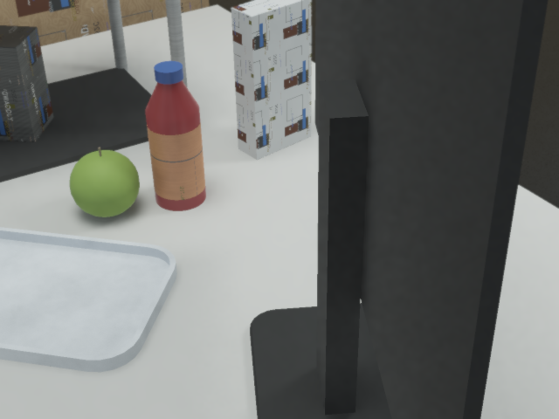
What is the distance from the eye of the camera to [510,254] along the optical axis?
2.917ft

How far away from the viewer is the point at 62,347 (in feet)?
2.557

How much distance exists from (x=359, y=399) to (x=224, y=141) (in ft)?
1.563

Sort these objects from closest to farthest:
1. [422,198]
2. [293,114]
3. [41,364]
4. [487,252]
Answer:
[487,252], [422,198], [41,364], [293,114]

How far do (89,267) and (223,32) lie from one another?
2.082 feet

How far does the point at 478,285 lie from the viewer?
33.6cm

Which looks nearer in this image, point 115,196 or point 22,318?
point 22,318

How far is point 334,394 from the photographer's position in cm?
68.6

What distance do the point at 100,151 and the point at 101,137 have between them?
174mm

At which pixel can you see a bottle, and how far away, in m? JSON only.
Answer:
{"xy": [175, 140], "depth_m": 0.917}

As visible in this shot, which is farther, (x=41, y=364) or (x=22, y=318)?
(x=22, y=318)

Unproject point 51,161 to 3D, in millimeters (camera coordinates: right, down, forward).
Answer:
(-277, -59, 1049)

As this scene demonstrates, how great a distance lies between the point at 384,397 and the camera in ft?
2.337

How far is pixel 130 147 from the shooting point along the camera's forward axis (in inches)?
42.86

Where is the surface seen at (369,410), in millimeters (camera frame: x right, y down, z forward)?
(73, 164, 701)

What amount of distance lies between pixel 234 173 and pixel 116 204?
0.165 metres

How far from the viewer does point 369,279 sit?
59.4cm

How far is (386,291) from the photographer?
0.534 meters
